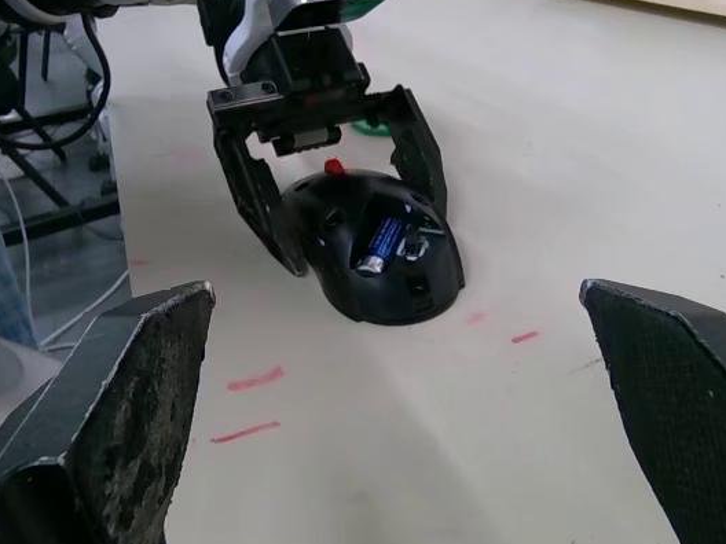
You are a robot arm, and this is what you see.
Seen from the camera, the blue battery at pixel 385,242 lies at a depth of 21.7 centimetres.
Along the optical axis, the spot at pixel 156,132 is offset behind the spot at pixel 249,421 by 18.4 centimetres.
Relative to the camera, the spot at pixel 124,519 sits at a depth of 6.4 centimetres.
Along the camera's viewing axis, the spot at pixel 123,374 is 6.5 centimetres out.
